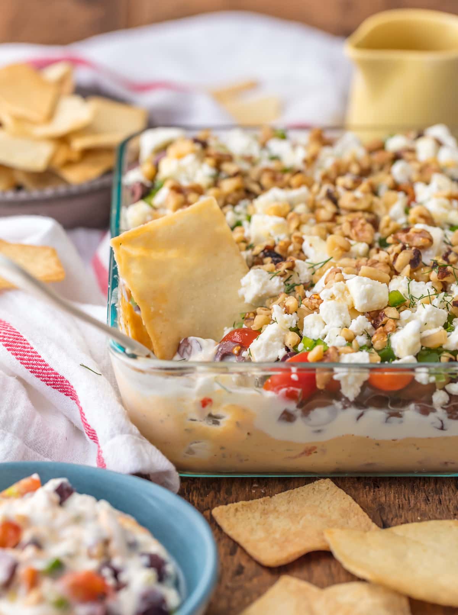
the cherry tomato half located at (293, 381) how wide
0.8 inches
